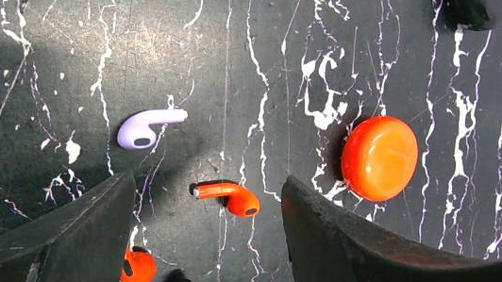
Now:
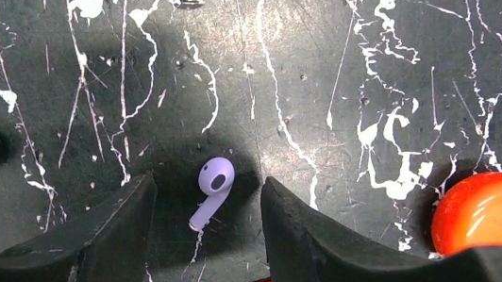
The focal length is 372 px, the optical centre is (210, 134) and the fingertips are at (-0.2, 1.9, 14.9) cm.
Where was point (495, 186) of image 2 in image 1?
[385, 126]
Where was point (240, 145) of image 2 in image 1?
[212, 48]
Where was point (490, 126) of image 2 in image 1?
[385, 85]
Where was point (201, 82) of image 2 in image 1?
out of view
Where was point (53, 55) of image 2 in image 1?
out of view
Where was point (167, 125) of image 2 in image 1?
[155, 13]
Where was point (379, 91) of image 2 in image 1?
[320, 35]
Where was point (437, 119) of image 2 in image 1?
[354, 69]
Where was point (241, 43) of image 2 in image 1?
out of view
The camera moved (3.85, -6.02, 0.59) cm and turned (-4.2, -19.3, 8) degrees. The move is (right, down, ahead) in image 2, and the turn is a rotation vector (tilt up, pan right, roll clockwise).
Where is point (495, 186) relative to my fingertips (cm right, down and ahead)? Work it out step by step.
Same point in image 1: (385, 126)
Lens distortion: small
Corrected for the turn = (385, 126) rotated by (4.2, 19.3, -8) degrees = (571, 51)
Disparity in y = 51 - 186 = -135 px
Pixels from centre = 51 - 134 = -83 px
Depth = (focal length · move down - pixels from centre · move ahead) / disparity = (372 · (-6.02) - (-83) · 0.59) / (-135) = (-2239.44 - (-48.97)) / (-135) = -2190.47 / (-135) = 16.2 cm
Right of the camera ≈ 12.7 cm
Down from the camera ≈ 2.3 cm
From the fingertips = (right, down, depth) - fingertips = (12.7, 2.3, 16.2) - (-0.2, 1.9, 14.9) = (12.9, 0.4, 1.3) cm
Would closing now pinch that exact spot? no
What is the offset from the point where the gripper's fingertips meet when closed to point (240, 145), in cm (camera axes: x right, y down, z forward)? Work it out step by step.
Same point in image 1: (212, 48)
Lens distortion: small
Corrected for the turn = (212, 48) rotated by (4.2, 19.3, -8) degrees = (328, 4)
Disparity in y = 4 - 145 = -141 px
Pixels from centre = 4 - 134 = -130 px
Depth = (focal length · move down - pixels from centre · move ahead) / disparity = (372 · (-6.02) - (-130) · 0.59) / (-141) = (-2239.44 - (-76.7)) / (-141) = -2162.74 / (-141) = 15.3 cm
Right of the camera = (x - centre x) · depth / focal length = (240 - 210) · 15.3 / 372 = 1.2 cm
Down from the camera = (y - centre y) · depth / focal length = (145 - 134) · 15.3 / 372 = 0.5 cm
From the fingertips = (right, down, depth) - fingertips = (1.2, 0.5, 15.3) - (-0.2, 1.9, 14.9) = (1.4, -1.4, 0.4) cm
Would closing now pinch that exact spot? maybe
